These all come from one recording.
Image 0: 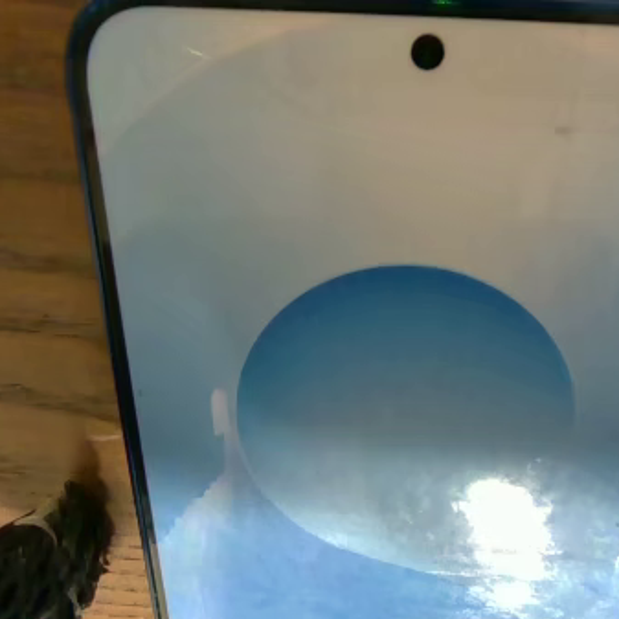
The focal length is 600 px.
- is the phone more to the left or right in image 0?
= right
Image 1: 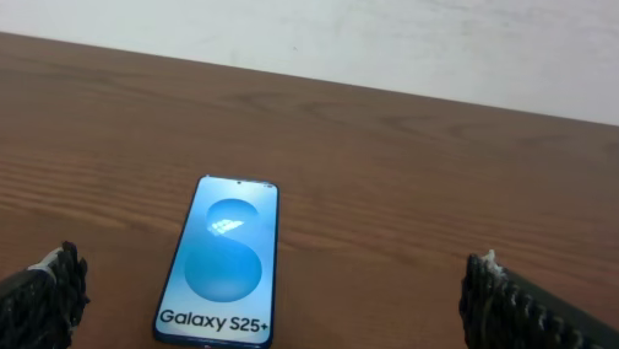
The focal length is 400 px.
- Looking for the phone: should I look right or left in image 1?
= left
